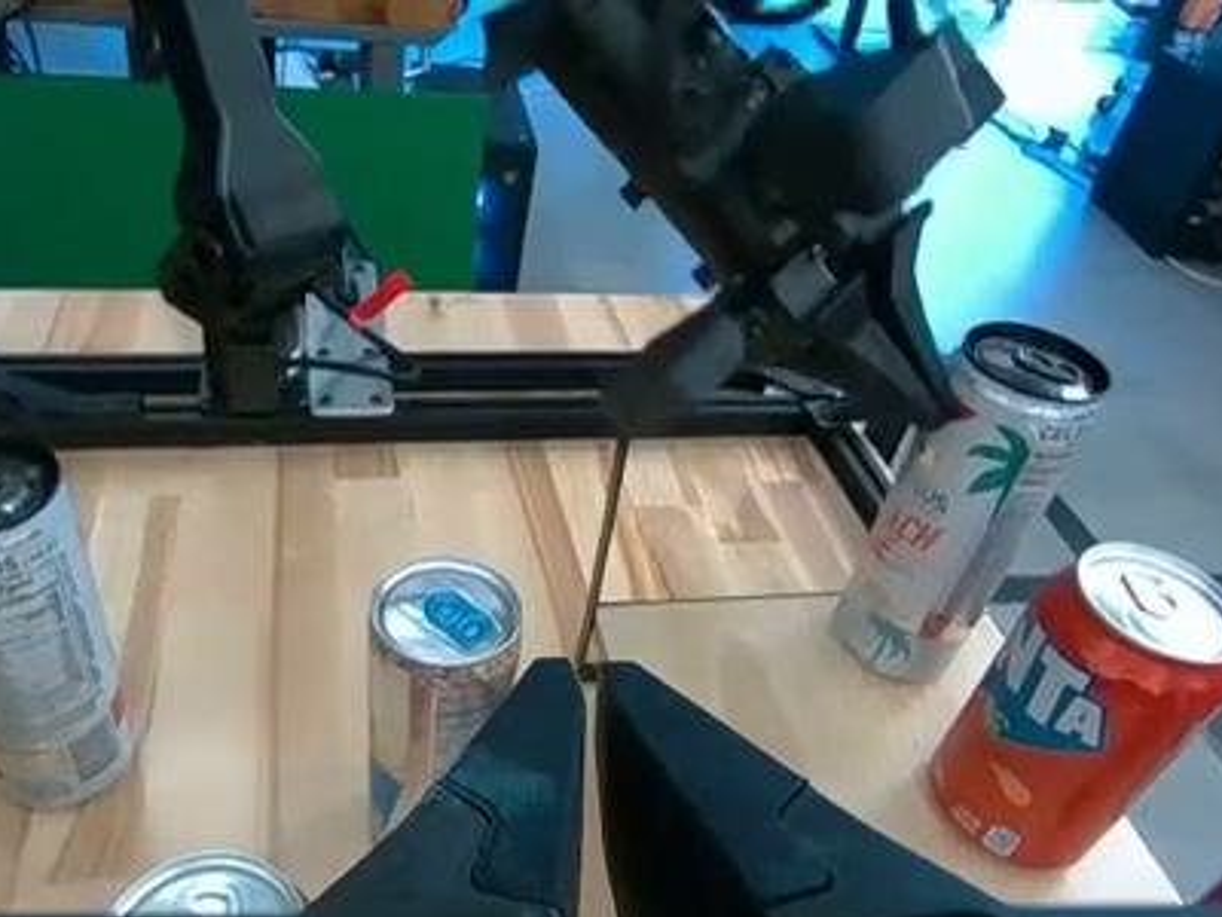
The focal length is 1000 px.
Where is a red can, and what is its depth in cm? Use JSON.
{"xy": [1113, 673], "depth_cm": 31.5}
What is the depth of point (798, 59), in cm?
33.4
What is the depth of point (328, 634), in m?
0.502
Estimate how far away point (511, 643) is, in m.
0.332
